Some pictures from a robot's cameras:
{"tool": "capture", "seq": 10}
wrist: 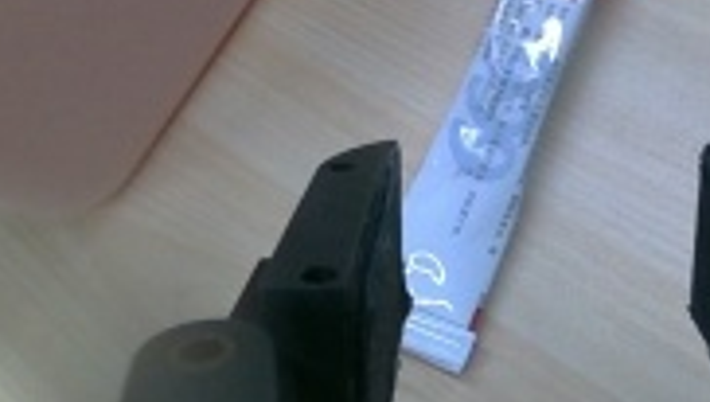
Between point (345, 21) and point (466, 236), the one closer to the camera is point (466, 236).
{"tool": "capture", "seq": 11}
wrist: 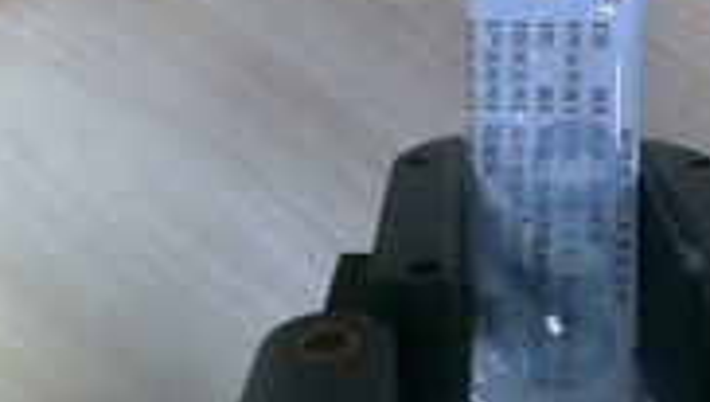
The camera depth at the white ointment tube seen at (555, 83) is 9.1 centimeters.
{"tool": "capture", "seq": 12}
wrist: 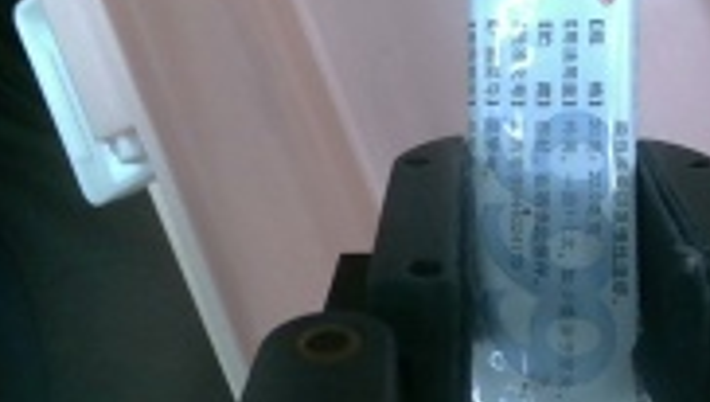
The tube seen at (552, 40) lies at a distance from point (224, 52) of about 12.7 centimeters.
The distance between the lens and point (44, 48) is 18.4 centimeters.
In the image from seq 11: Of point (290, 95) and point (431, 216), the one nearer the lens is point (431, 216).
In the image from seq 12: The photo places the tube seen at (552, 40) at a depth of 9.4 centimeters.
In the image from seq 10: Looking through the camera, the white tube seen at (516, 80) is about 18.1 centimeters away.
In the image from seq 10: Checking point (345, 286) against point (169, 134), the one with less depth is point (345, 286).
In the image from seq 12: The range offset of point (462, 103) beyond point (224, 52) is 6.2 centimeters.
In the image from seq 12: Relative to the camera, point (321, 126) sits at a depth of 27.2 centimeters.
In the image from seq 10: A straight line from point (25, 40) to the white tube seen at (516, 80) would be 10.1 centimeters long.
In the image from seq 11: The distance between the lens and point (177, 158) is 16.6 centimeters.
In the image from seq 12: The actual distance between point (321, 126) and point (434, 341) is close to 19.8 centimeters.
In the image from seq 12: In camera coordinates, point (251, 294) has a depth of 17.3 centimeters.
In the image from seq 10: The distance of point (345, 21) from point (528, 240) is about 7.5 centimeters.
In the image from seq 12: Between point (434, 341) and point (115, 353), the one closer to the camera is point (434, 341).
